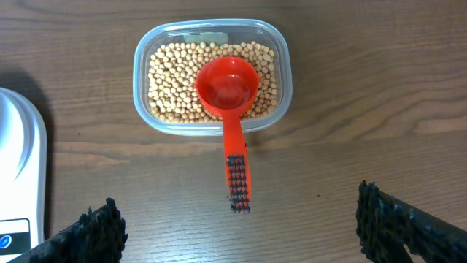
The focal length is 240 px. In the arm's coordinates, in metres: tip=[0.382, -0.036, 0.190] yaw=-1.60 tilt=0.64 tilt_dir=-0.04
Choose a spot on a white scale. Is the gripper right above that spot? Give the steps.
White scale: at (23, 138)
Going straight down, the gripper lands at: (230, 198)
Gap right in the picture: about -0.236 m
Gap up in the picture: about 0.059 m
Picture right, in the arm's axes = (cos(yaw), sin(yaw)) = (cos(-1.60), sin(-1.60)) = (-0.029, -1.000)
Picture up, in the arm's axes = (-sin(yaw), cos(yaw)) = (1.000, -0.029)
Move = gap right * picture right + gap up * picture up = -0.236 * (-0.029, -1.000) + 0.059 * (1.000, -0.029) = (0.066, 0.234) m
New position = tip + move = (0.382, -0.036) + (0.066, 0.234) = (0.448, 0.198) m
Distance to move = sqrt(0.066^2 + 0.234^2) = 0.243 m
Lined up (within 0.02 m)? 0.243 >= 0.02, so no
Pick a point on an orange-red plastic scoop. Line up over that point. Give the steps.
Orange-red plastic scoop: at (228, 79)
Going straight down, the gripper lands at: (230, 198)
Gap right in the picture: about -0.005 m
Gap up in the picture: about 0.126 m
Picture right, in the arm's axes = (cos(yaw), sin(yaw)) = (cos(-1.60), sin(-1.60)) = (-0.029, -1.000)
Picture up, in the arm's axes = (-sin(yaw), cos(yaw)) = (1.000, -0.029)
Move = gap right * picture right + gap up * picture up = -0.005 * (-0.029, -1.000) + 0.126 * (1.000, -0.029) = (0.126, 0.001) m
New position = tip + move = (0.382, -0.036) + (0.126, 0.001) = (0.508, -0.035) m
Distance to move = sqrt(0.126^2 + 0.001^2) = 0.126 m
Already lined up (within 0.02 m)? 0.126 >= 0.02, so no
